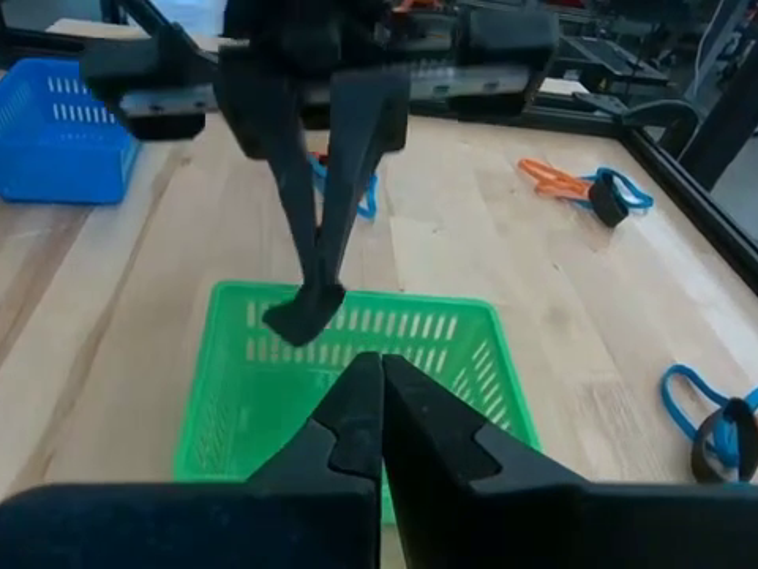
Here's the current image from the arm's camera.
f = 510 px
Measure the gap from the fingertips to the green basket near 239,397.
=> Approx. 188mm
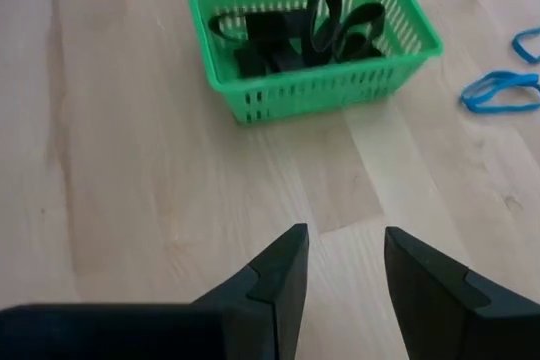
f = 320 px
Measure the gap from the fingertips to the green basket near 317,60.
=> Approx. 167mm
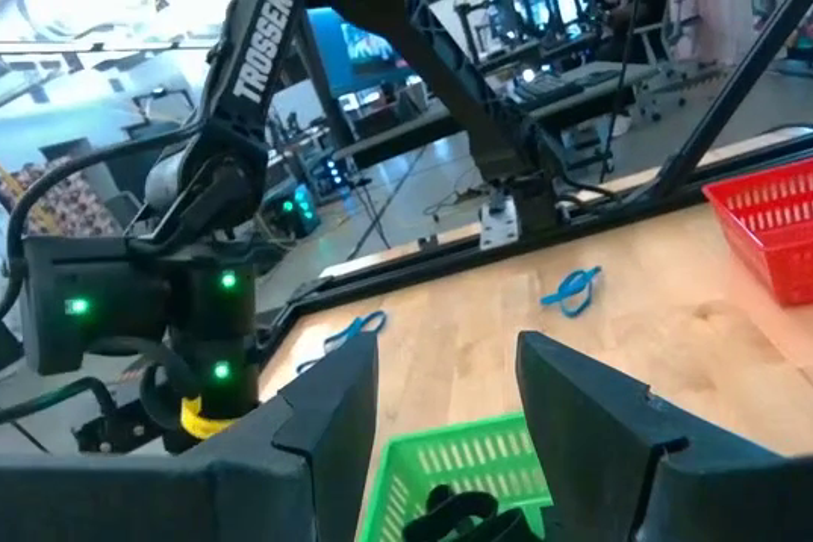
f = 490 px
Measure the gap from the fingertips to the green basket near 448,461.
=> Approx. 204mm
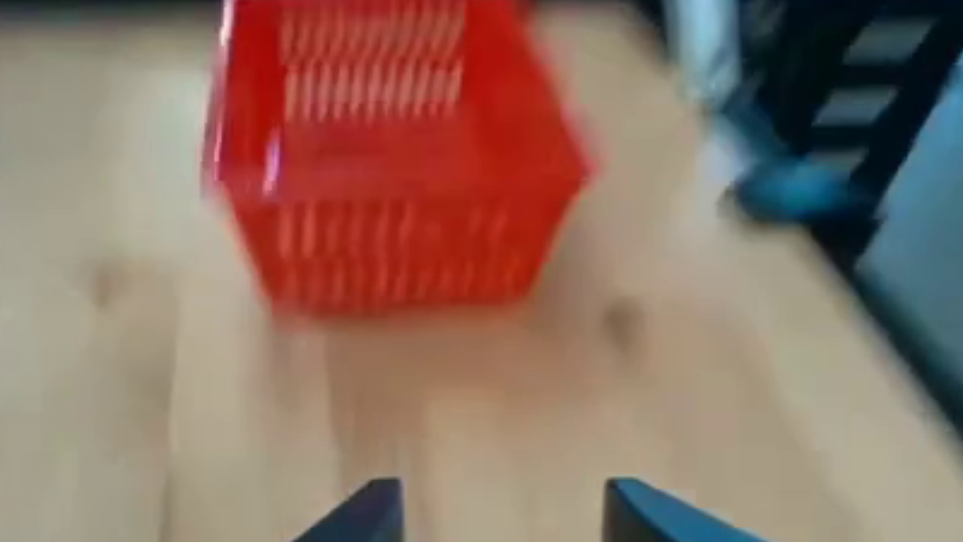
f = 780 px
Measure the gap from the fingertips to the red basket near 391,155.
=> Approx. 241mm
